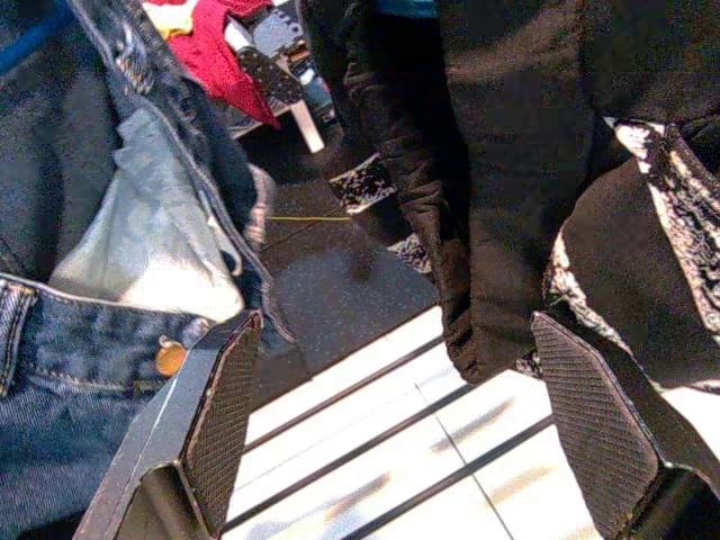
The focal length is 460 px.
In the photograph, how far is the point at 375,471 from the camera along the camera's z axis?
0.820 metres

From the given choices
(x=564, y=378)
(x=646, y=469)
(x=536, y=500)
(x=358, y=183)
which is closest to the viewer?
(x=646, y=469)

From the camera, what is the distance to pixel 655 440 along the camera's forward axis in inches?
2.69

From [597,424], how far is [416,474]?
0.795m

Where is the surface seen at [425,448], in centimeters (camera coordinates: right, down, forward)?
(11.9, 33.4, 82.1)

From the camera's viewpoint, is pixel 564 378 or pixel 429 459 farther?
pixel 429 459

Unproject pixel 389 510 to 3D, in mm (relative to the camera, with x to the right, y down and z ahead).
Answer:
(51, 422, 776)

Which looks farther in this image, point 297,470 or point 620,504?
point 297,470

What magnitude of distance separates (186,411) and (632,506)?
7.4cm

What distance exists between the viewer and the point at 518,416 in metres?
0.807

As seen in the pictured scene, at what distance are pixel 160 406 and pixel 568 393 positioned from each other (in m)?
0.080

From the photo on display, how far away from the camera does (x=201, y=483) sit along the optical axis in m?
0.072

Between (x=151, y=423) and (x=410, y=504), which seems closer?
(x=151, y=423)

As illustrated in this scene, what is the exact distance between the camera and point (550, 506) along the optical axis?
716mm

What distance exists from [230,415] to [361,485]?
0.819 metres

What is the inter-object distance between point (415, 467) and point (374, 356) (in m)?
0.237

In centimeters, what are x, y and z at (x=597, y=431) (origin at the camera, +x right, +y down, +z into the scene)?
(4.4, 3.1, 8.3)

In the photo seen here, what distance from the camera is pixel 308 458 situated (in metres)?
0.870

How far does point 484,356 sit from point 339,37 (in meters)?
0.178

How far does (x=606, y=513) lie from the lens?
0.082 metres

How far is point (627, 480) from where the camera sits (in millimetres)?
73

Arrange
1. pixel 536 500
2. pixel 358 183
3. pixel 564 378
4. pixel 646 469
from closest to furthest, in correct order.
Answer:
pixel 646 469 < pixel 564 378 < pixel 358 183 < pixel 536 500

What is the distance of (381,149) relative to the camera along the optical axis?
0.268 metres
